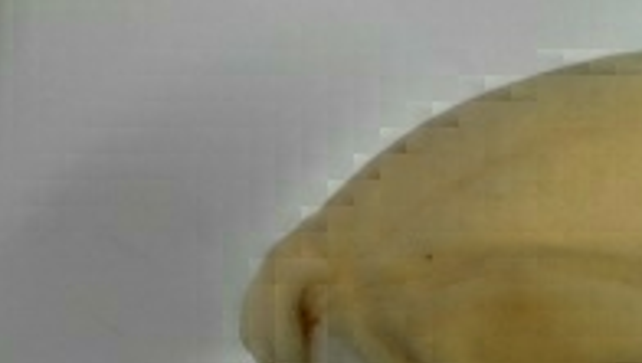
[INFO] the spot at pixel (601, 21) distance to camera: 11 in
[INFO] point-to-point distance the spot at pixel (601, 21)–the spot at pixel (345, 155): 3 in
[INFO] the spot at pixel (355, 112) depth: 11 in
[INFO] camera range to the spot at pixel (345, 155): 11 in
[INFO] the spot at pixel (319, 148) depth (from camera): 11 in
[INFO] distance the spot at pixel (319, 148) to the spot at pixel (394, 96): 1 in
